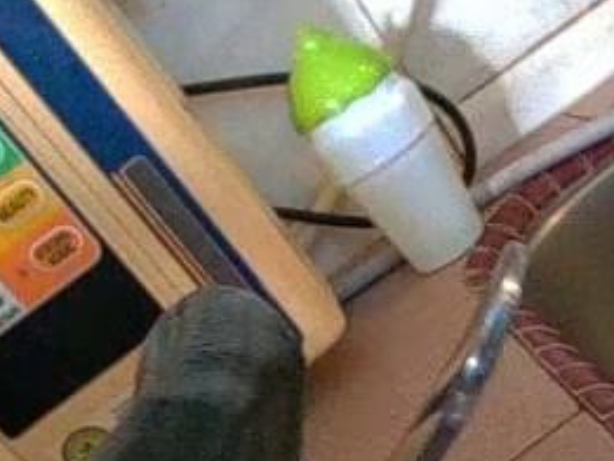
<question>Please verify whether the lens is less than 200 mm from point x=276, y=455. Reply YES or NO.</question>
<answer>YES</answer>
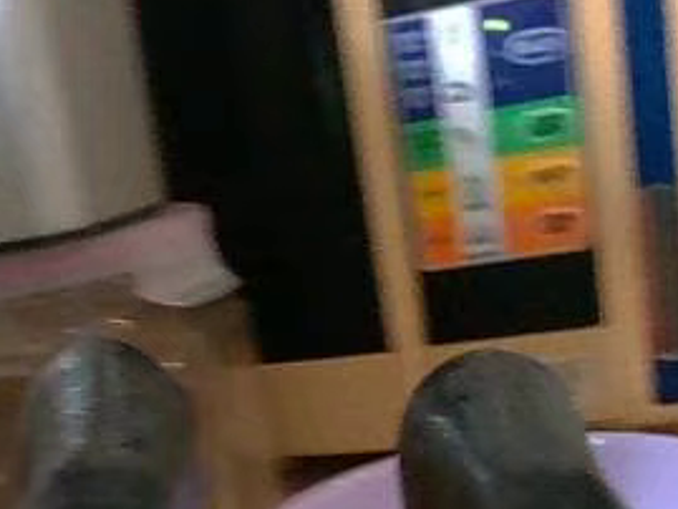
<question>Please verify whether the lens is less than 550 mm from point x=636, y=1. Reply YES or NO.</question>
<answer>YES</answer>
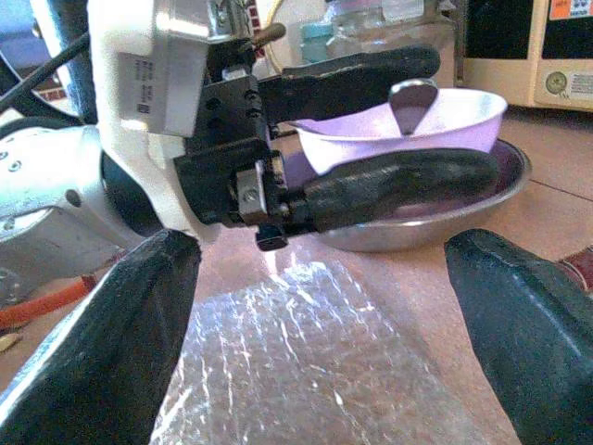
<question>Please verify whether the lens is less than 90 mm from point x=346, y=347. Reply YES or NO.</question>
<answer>NO</answer>
